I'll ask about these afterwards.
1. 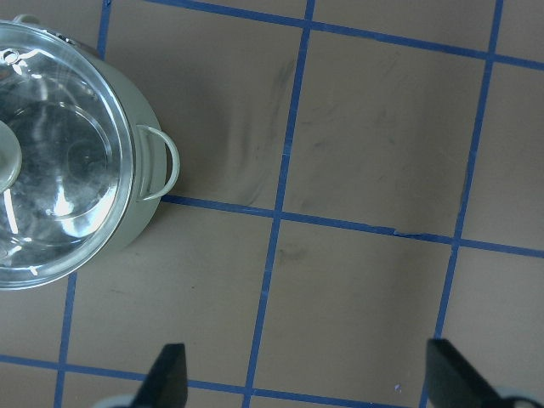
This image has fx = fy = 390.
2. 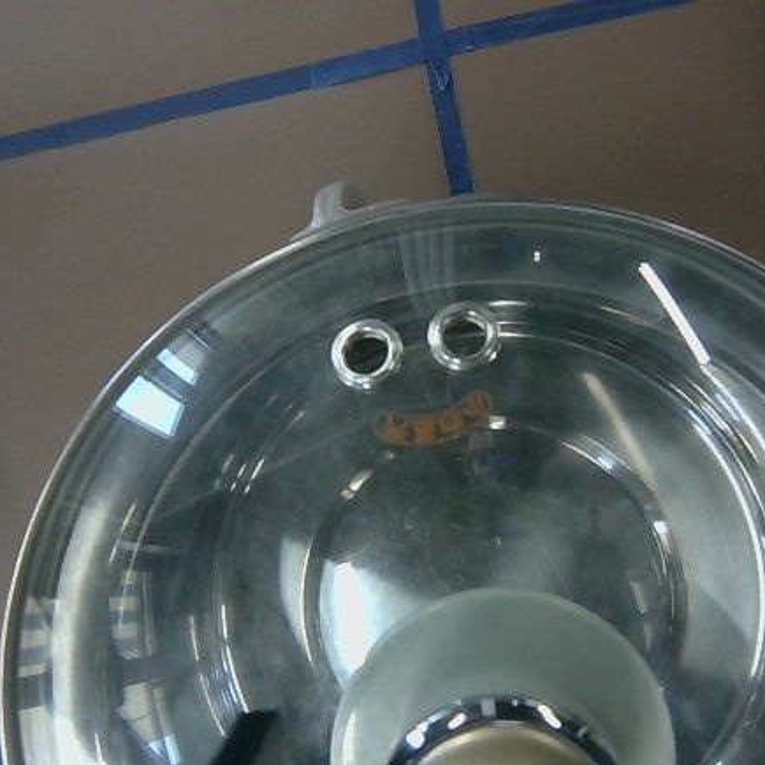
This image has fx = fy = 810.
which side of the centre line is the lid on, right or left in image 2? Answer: right
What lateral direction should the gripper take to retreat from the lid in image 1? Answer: right
